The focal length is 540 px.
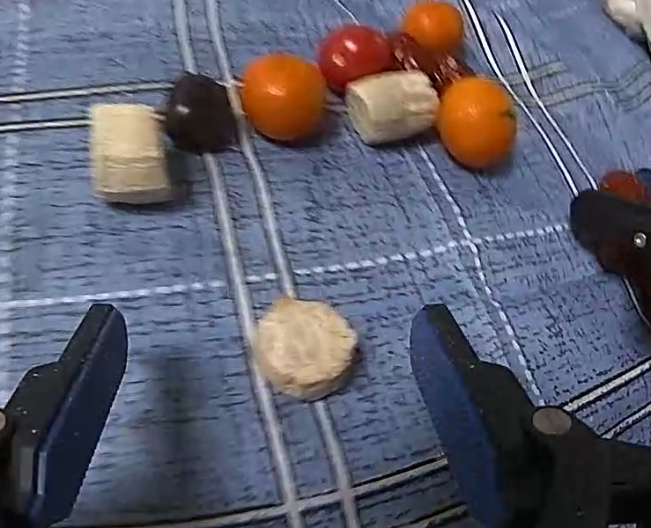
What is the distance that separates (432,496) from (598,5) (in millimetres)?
356

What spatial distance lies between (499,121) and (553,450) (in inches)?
5.81

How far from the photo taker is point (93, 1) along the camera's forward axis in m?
0.21

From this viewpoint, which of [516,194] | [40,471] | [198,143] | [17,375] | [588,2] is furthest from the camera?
[588,2]

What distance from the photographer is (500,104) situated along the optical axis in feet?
0.64

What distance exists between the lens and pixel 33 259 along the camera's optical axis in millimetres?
148

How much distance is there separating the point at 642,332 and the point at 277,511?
0.15m

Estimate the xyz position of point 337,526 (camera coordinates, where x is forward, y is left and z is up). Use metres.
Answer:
(0.132, -0.005, -0.070)

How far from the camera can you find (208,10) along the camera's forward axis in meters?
0.22

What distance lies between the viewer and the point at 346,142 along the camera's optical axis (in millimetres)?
206

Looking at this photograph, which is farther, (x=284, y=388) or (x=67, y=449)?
(x=284, y=388)

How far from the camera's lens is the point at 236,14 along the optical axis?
0.23 metres

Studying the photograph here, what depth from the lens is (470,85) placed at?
0.647 ft

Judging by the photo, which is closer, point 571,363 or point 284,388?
point 284,388

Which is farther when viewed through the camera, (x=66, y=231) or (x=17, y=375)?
(x=66, y=231)

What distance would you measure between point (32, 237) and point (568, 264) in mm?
193

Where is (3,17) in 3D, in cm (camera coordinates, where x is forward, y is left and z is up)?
(19.4, 14.5, 10.7)

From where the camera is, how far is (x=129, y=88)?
19.1cm

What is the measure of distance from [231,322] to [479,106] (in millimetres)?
120

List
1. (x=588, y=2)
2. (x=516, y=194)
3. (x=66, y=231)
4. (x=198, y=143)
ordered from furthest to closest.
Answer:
(x=588, y=2) > (x=516, y=194) > (x=198, y=143) > (x=66, y=231)

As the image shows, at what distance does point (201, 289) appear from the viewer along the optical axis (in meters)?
0.16

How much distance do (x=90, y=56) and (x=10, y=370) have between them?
0.440ft

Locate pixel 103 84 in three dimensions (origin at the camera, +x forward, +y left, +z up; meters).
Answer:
(0.189, 0.086, 0.068)
